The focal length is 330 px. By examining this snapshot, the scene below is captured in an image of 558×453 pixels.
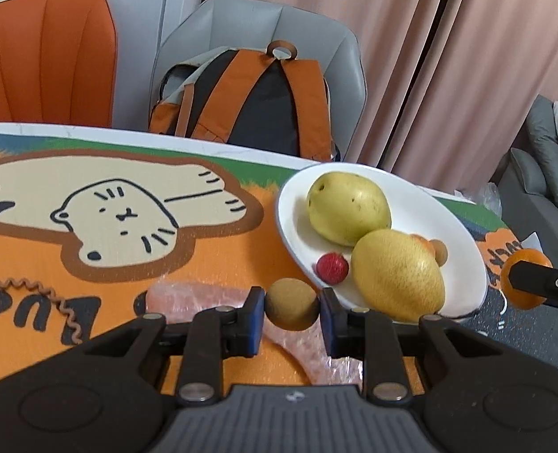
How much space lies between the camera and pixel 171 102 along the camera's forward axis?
1.906 ft

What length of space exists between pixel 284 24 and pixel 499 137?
1561 millimetres

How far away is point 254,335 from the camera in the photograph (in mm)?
104

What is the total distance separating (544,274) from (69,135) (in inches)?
18.96

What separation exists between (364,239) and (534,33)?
1829 mm

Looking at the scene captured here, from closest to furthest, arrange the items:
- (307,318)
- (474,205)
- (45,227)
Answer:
(307,318) → (45,227) → (474,205)

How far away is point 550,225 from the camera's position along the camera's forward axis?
125.8cm

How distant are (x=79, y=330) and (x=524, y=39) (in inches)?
77.44

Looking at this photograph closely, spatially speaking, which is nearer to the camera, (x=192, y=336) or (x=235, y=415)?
(x=235, y=415)

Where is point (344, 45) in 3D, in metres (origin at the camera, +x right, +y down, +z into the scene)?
(0.142, -0.399, 0.641)

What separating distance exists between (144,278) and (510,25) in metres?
1.809

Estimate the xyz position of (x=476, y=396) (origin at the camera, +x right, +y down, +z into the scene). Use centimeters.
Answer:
(3.9, 3.5, 5.1)

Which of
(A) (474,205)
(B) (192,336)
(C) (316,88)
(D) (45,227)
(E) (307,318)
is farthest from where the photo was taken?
(C) (316,88)

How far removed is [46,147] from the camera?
31.5cm

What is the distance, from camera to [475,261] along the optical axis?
0.907 ft

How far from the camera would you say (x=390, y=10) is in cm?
113.0

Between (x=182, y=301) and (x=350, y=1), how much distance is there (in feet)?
4.475

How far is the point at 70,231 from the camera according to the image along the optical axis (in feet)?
0.791

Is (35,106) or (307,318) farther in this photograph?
(35,106)

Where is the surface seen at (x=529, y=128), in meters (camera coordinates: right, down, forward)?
(1.513, -0.583, 1.507)

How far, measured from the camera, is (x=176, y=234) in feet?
0.885

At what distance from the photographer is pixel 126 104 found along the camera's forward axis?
2.881ft

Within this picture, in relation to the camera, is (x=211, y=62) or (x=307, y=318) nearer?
(x=307, y=318)
